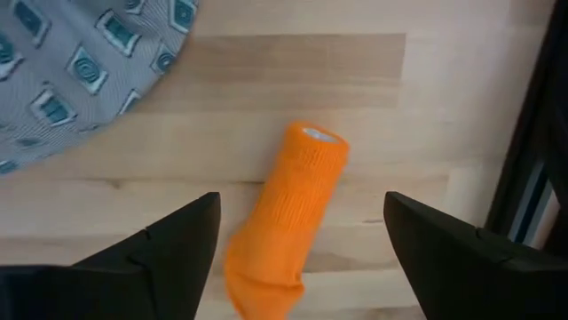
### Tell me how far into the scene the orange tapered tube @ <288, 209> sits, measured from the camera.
0.19 m.

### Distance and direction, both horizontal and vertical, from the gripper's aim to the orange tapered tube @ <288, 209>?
Left: 0.01 m / down: 0.04 m.

